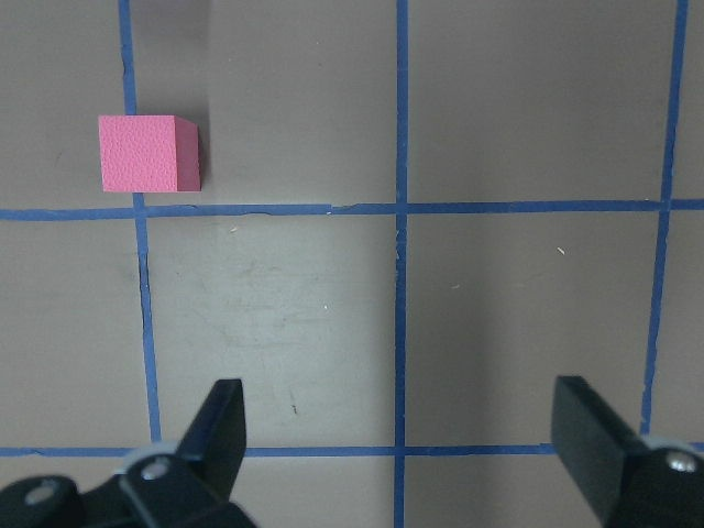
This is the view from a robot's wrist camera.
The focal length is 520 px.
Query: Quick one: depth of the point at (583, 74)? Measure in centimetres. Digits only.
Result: 45.0
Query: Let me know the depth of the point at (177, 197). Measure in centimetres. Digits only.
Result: 47.0
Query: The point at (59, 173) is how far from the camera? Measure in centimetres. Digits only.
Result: 46.7
